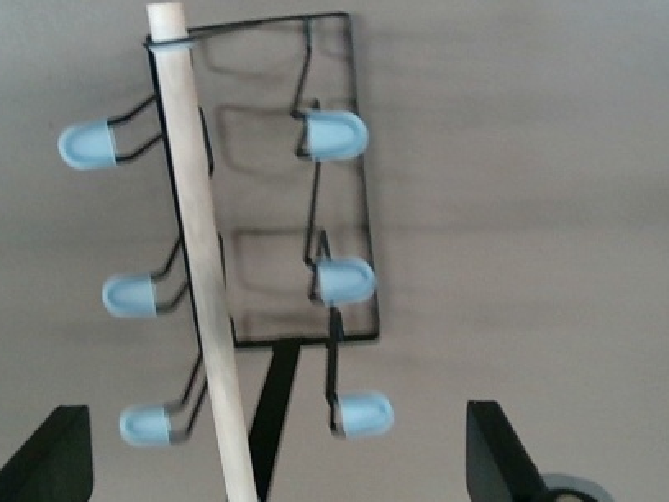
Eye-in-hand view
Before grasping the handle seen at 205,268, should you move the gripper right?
nope
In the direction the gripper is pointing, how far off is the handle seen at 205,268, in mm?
approx. 98 millimetres
